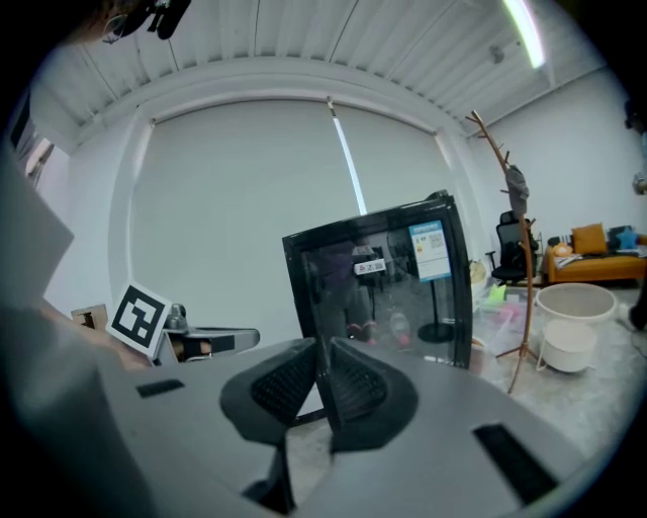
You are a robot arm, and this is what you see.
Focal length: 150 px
Camera distance of the fridge @ column 384, row 283? Use meters. Just the number.

0.291

Is the spot at pixel column 406, row 202 more distant from the camera than 2 m? Write 1 for yes and 0 for no.

0

Could you work out the distance between the fridge @ column 384, row 283 and the spot at pixel column 364, row 237? Use meters. Just the number.

0.101

Could you work out the distance between the spot at pixel column 365, row 204 and the spot at pixel column 432, row 135? Use meters. Just the number.

2.003

How much farther than the spot at pixel column 354, row 235 is the spot at pixel column 432, row 135 from the camera? Use meters. Just the number.

1.330

From this vantage point, how far off is the spot at pixel column 364, row 237? Use meters. Just the number.

0.293

What's the camera's distance to the spot at pixel column 407, row 322? Use meters. Just the number.

0.281

Would you say the spot at pixel column 365, row 204 lies more than 0.6 m from where the camera is? Write 1 for yes and 0 for no.

1

